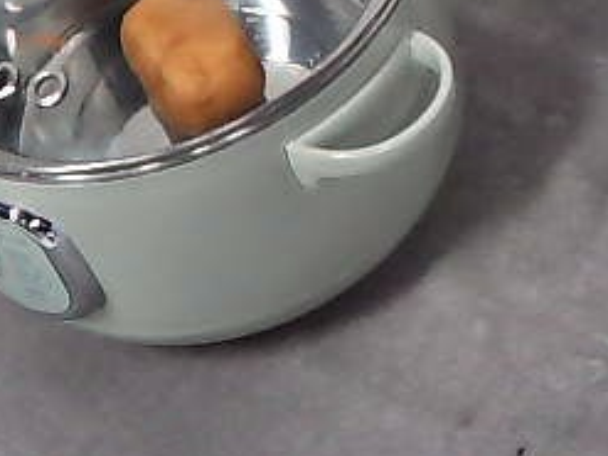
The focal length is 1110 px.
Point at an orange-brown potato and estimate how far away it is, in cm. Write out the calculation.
Pixel: (190, 57)
Edges: (142, 82), (242, 29)
Size in the image = sqrt((242 - 142)**2 + (82 - 29)**2) = 113 px
Real size ~ 5.2 cm
Distance from the camera = focal length * real size / size in the image = 1110 * 5.2 / 113 = 51.1 cm
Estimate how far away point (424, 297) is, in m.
0.488
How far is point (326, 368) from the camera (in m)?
0.476
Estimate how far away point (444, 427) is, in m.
0.442
